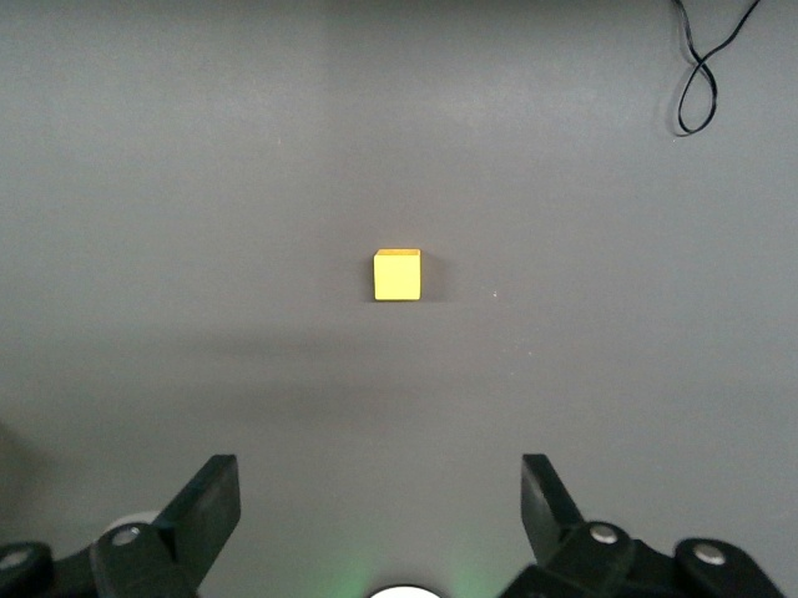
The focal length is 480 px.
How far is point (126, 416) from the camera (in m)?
0.643
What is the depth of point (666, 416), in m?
0.606
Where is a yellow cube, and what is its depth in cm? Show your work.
Position in the image: (397, 267)
Edge pixels: (397, 249), (397, 299)
Size in the image = 299 - 249 = 50 px
Physical size ~ 5.5 cm
Depth = focal length * physical size / size in the image = 480 * 5.5 / 50 = 52.8 cm
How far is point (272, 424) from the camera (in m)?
0.635
